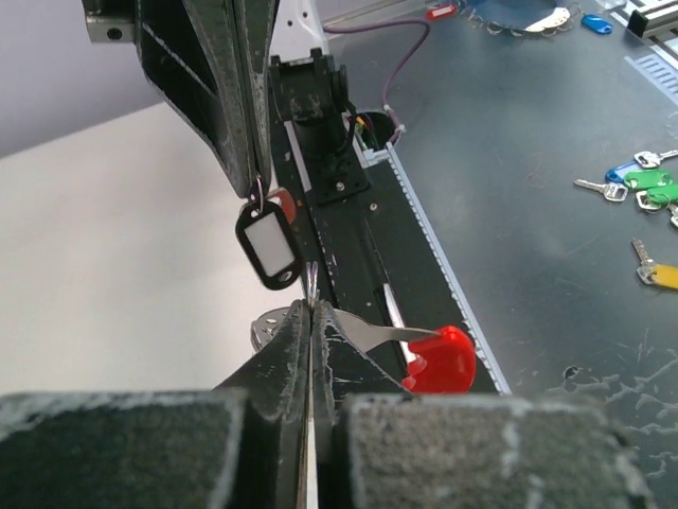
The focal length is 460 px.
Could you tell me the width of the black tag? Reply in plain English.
Approximately 0.020 m.
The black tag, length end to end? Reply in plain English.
close to 0.037 m
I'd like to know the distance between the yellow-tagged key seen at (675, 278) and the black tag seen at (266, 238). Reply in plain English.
Just about 0.446 m.
